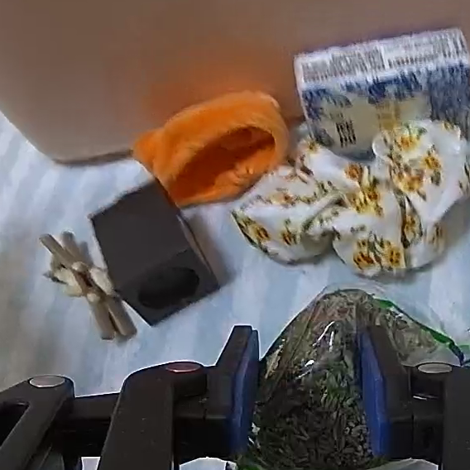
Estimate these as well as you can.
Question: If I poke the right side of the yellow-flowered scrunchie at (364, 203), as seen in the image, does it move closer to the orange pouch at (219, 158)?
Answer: Yes

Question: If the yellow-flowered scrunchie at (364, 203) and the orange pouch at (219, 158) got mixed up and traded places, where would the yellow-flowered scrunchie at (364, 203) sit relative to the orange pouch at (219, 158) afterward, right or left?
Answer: Left

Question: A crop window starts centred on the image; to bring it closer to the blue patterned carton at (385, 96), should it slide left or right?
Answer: Right

